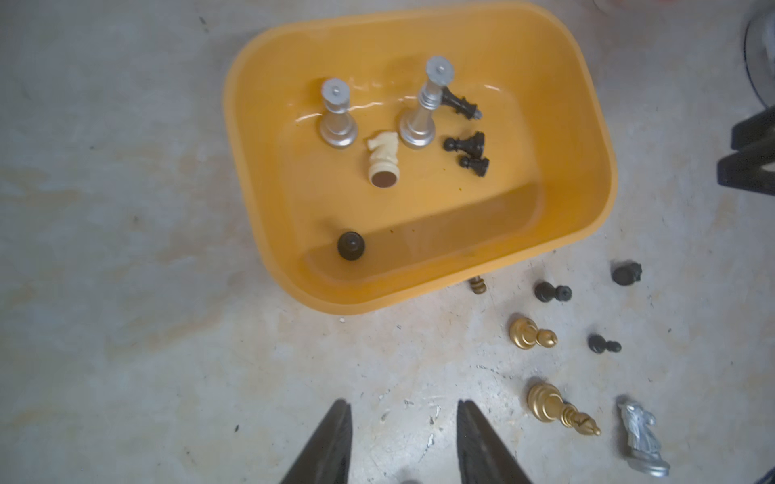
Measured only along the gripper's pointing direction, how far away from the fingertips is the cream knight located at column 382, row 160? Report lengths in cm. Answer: 15.4 cm
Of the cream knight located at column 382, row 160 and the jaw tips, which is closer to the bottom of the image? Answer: The jaw tips
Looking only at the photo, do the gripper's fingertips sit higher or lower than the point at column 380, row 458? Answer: Higher
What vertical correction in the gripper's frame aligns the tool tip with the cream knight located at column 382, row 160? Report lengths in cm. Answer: 5.3 cm up
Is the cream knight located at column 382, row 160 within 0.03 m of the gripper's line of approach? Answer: No
